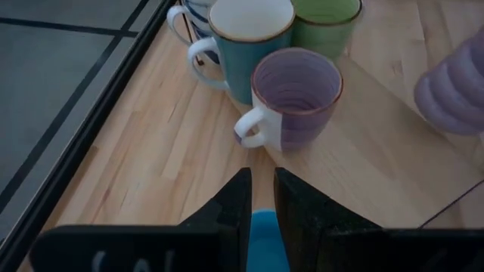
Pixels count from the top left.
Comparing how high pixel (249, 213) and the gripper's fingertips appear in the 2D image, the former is lower.
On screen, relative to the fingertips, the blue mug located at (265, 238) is lower.
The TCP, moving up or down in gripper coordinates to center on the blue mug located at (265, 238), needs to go 156 mm down.
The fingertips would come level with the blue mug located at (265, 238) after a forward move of 137 mm.
